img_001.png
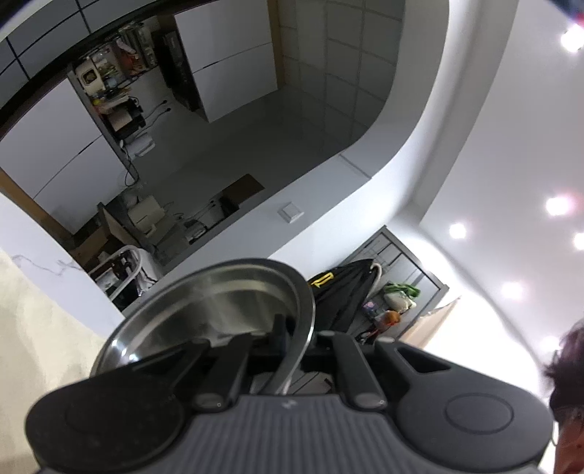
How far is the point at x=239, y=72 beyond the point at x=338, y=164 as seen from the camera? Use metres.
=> Approx. 0.30 m.
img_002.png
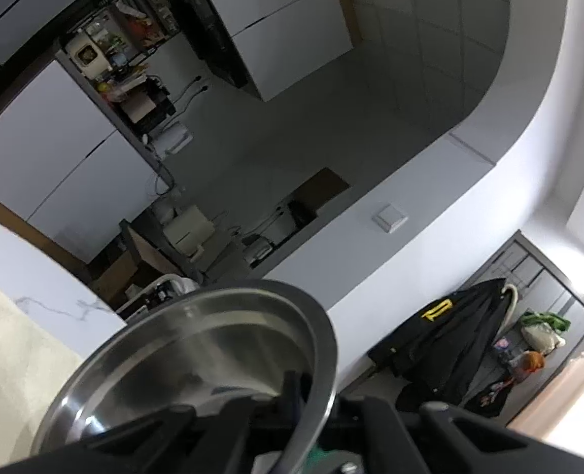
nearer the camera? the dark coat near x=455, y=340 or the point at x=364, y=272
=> The point at x=364, y=272.
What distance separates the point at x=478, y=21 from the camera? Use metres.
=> Approx. 1.32 m.
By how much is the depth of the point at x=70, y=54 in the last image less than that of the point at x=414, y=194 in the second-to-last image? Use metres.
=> 0.77 m.
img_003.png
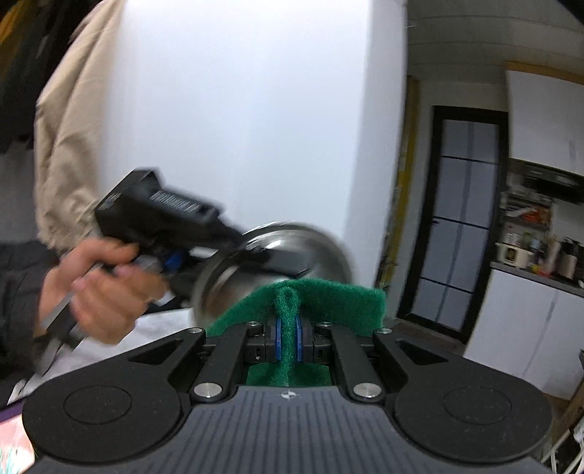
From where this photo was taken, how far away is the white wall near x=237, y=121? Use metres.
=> Approx. 0.83 m.
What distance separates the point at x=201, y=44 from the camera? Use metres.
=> Approx. 0.65 m.
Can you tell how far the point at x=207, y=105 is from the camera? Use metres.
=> Approx. 0.74 m.
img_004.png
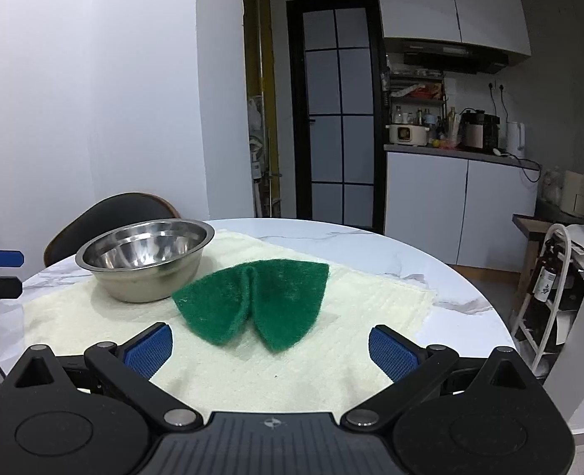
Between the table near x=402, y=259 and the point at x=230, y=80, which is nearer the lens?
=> The table near x=402, y=259.
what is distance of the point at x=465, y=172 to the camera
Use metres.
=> Approx. 1.49 m.
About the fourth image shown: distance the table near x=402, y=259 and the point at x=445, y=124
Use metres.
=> Approx. 1.77 m.
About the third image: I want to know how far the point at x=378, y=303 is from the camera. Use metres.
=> Approx. 0.12 m.
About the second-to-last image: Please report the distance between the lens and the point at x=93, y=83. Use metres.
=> Approx. 0.39 m.
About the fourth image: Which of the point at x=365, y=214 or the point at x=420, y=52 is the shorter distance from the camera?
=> The point at x=420, y=52.
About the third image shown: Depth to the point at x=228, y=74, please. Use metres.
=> Approx. 0.75 m.
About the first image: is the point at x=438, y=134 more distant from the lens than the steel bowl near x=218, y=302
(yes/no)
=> Yes.
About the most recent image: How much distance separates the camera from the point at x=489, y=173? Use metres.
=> Approx. 1.44 m.
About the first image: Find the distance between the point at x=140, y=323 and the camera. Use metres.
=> Approx. 0.17 m.
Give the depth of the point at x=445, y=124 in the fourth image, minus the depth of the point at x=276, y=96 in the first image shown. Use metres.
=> -0.49 m.
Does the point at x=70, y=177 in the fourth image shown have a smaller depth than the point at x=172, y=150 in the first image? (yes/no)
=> Yes.
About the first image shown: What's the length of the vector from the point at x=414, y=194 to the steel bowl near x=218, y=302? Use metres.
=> Approx. 2.19 m.
